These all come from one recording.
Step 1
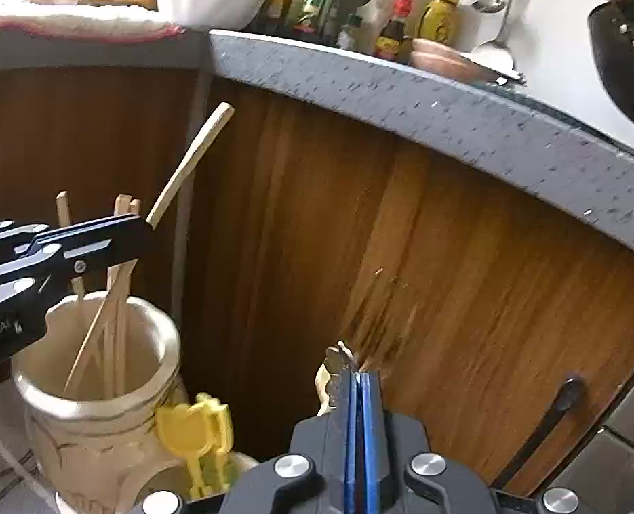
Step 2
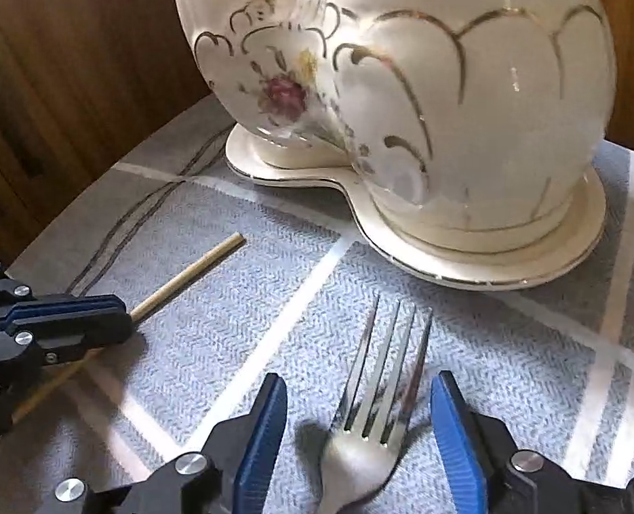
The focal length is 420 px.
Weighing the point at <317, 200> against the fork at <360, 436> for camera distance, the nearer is the fork at <360, 436>.
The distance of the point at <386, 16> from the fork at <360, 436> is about 5 inches.
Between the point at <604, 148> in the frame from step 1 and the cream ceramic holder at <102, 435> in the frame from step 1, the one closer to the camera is the cream ceramic holder at <102, 435> in the frame from step 1.
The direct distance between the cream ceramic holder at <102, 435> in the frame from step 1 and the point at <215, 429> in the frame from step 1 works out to 2 inches.
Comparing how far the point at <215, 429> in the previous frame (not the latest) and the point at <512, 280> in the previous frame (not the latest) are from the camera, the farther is the point at <512, 280> in the previous frame (not the latest).
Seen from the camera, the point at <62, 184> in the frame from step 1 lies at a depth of 14 inches.
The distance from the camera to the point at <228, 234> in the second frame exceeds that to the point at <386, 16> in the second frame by 5 inches.
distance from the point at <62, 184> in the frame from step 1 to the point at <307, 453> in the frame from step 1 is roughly 16 inches
